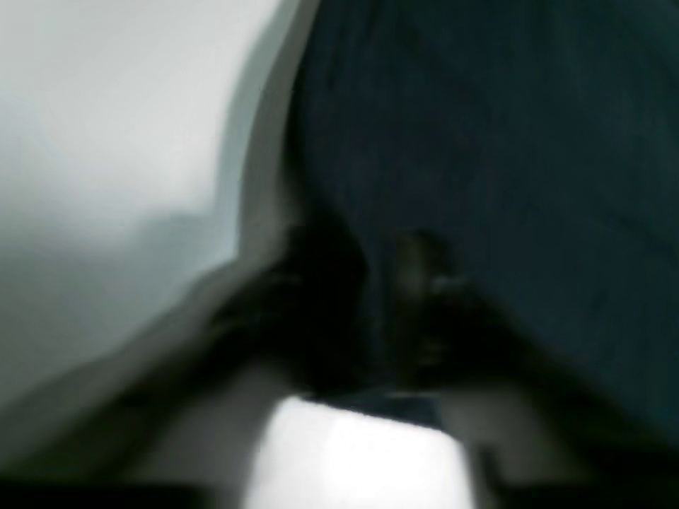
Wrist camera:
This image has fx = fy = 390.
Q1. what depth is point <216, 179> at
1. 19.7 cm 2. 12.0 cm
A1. 2

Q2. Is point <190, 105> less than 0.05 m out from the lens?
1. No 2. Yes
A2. 1

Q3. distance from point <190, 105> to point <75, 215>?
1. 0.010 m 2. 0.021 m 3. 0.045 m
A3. 3

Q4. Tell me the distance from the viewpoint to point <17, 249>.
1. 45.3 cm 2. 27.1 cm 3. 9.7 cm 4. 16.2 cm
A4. 3

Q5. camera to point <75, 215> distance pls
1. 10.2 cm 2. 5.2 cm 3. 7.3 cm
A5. 1

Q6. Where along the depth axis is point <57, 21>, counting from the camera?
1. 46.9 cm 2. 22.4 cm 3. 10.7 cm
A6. 3

